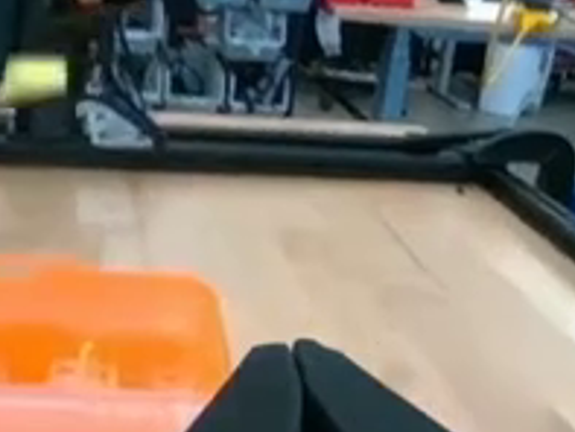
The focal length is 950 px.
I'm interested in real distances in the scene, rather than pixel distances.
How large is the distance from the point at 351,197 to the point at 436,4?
6.306 ft

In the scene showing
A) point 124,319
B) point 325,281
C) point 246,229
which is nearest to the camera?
point 124,319

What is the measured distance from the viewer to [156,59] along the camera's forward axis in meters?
2.361

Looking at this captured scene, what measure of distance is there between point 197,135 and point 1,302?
0.353m

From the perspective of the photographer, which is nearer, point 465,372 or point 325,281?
point 465,372

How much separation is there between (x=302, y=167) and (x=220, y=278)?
0.224 meters

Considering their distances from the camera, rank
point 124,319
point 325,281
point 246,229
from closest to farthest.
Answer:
point 124,319 → point 325,281 → point 246,229

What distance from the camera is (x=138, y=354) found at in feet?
1.518

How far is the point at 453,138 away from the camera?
0.834 metres

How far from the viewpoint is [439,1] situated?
8.524ft

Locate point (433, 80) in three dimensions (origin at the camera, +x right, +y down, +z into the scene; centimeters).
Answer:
(59.4, -56.4, 398.4)

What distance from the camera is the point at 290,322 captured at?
0.527 meters

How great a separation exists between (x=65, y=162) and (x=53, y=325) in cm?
27.7

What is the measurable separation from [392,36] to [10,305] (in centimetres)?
228.3

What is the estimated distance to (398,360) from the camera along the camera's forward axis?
19.70 inches

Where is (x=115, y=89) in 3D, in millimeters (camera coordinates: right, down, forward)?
(-141, -103, 754)

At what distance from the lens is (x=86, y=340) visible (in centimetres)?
46.8

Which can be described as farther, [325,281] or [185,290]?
[325,281]

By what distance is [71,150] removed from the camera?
28.41 inches

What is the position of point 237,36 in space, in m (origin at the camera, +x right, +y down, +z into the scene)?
(-0.127, -0.441, 2.312)

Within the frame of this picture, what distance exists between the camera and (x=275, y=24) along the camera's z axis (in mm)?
2315

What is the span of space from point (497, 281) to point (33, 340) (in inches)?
11.96
